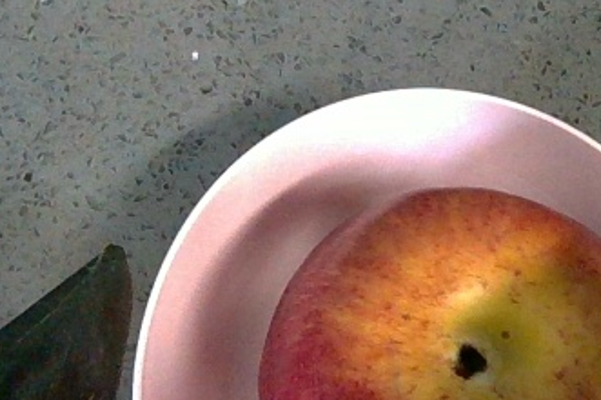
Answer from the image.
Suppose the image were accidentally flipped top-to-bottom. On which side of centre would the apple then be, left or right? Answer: Right.
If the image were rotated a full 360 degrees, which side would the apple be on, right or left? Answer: Right.
